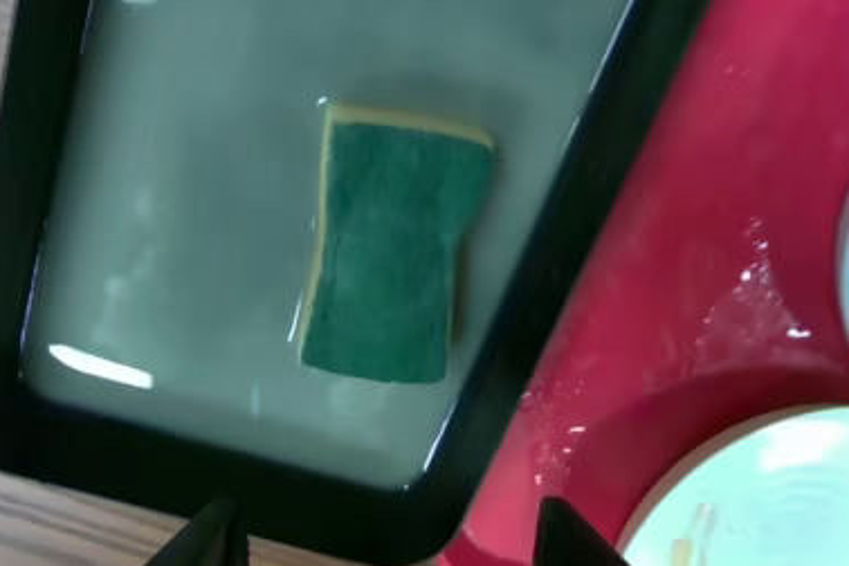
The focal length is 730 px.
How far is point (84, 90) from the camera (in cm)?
24.8
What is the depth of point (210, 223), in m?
0.267
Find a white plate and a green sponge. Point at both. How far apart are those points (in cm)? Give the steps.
White plate: at (827, 535), depth ≈ 32.0 cm
Green sponge: at (403, 162), depth ≈ 23.2 cm
Gap across the image ≈ 24.2 cm
Depth gap = 32.0 − 23.2 = 8.8 cm
Total distance = √(gap across the image² + depth gap²) = √(24.2² + 8.8²) = 25.8 cm
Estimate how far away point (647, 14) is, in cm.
23.9
